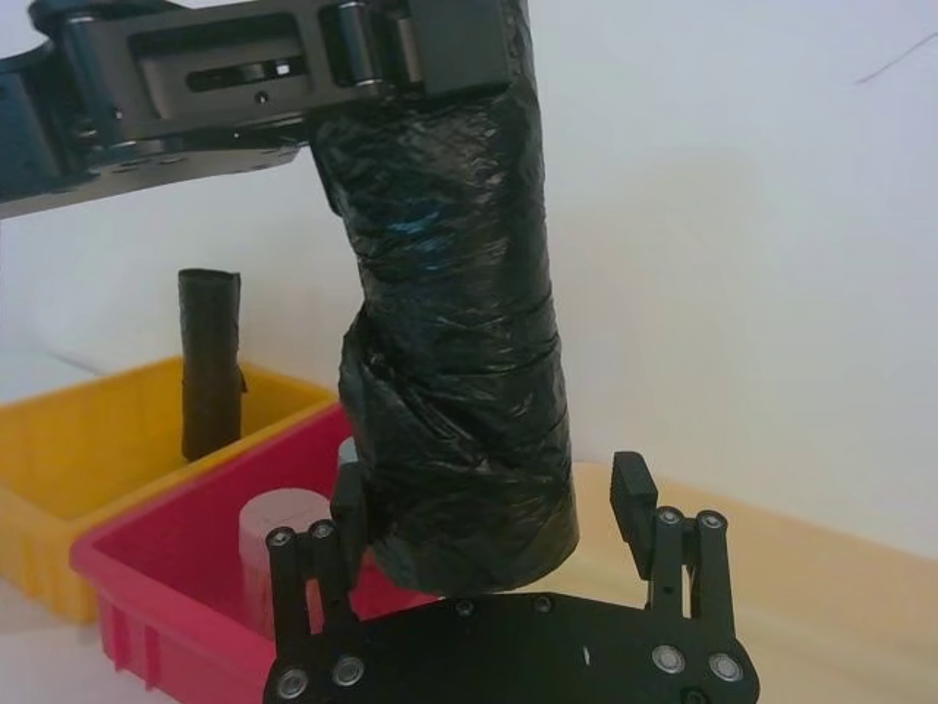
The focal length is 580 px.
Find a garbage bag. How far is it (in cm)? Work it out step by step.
Location: (455, 396)
Endpoints: (361, 312), (550, 290)
Apparent span = √((550 − 361)² + (312 − 290)²) = 190 px
Real span ≈ 4.8 cm
Distance = focal length × real span ÷ apparent span = 580 × 4.8 ÷ 190 = 14.7 cm
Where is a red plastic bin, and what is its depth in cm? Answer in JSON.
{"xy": [161, 565], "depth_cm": 33.7}
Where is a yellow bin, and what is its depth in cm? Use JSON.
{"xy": [90, 451], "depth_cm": 47.5}
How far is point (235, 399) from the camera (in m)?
0.481
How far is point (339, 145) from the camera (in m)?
0.123
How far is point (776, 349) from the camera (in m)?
0.368
